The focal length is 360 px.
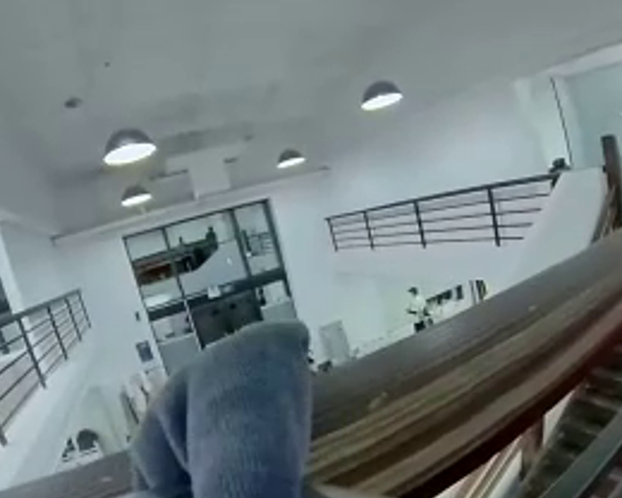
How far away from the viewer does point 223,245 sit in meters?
8.669

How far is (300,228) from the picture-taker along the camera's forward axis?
892.6 cm

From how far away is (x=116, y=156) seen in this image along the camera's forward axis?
340.5cm

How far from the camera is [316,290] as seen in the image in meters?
8.924

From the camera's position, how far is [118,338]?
23.164 ft

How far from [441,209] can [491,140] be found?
4.754ft

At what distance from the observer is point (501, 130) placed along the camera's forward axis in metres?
4.967

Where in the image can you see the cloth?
(238, 427)

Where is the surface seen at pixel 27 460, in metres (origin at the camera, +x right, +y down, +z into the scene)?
(-1.999, 1.478, 1.823)

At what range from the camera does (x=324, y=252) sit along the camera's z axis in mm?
9041

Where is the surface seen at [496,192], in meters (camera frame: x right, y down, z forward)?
(2.739, -0.871, 5.317)

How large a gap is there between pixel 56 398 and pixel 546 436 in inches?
191.76

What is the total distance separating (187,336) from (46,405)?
530.1 centimetres

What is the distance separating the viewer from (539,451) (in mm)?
2833
